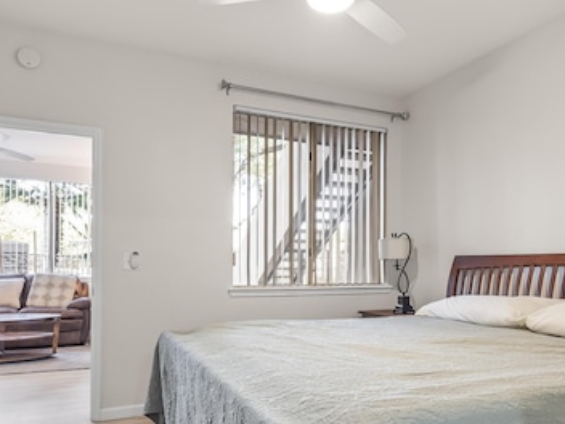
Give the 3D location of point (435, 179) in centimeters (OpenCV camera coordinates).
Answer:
(134, -27, 404)

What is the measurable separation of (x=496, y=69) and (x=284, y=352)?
275cm

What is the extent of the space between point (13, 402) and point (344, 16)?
3707 mm

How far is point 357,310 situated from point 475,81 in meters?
2.14

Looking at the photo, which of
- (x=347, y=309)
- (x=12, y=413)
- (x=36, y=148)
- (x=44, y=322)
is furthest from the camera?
(x=36, y=148)

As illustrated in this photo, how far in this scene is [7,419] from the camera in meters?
3.17

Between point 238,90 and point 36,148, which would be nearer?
point 238,90

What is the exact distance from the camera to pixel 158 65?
3711mm

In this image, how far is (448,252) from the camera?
3.83m

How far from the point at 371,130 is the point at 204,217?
6.03 ft

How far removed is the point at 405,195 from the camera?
175 inches

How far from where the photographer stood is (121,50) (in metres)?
3.63

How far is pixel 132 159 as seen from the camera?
11.6 feet

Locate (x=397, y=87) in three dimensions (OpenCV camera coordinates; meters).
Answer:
(1.05, -1.11, 4.32)

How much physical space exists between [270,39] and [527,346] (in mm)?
2605

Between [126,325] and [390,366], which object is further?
[126,325]

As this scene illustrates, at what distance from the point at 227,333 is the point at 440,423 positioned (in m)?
1.58

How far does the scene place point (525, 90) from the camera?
3.23 m

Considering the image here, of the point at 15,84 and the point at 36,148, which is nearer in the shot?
the point at 15,84

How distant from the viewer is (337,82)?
4214 mm

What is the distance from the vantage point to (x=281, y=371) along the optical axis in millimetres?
1585

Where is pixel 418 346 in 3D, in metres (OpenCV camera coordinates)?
(0.63, 0.62, 2.06)

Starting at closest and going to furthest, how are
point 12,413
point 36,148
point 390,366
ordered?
point 390,366
point 12,413
point 36,148
